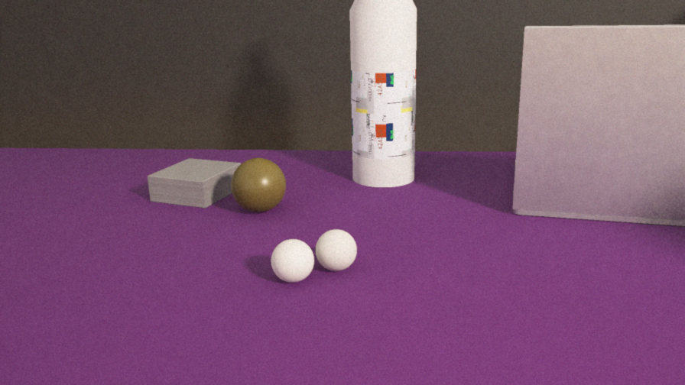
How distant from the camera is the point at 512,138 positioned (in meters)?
1.15

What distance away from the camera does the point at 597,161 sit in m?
0.68

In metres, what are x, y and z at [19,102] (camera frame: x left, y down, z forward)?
(0.656, -0.182, 1.252)

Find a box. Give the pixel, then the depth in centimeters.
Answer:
(193, 182), 77.4 centimeters

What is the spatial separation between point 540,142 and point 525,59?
0.09 m

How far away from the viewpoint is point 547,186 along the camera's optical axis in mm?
704

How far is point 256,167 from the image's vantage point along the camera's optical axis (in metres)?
0.73

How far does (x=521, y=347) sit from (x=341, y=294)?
163 millimetres

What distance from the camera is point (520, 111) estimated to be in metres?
0.68

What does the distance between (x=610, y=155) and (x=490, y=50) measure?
0.49m

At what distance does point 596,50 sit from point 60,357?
0.57 m

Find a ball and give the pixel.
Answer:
(336, 250)

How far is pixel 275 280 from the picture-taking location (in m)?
0.58

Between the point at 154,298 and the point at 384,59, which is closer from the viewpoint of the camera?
the point at 154,298

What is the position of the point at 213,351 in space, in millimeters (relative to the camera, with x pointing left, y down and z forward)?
(98, 120, 468)

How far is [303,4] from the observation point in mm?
1123

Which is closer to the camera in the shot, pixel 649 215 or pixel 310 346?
pixel 310 346

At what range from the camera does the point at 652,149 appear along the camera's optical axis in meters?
0.66

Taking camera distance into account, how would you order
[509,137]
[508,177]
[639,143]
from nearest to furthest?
1. [639,143]
2. [508,177]
3. [509,137]
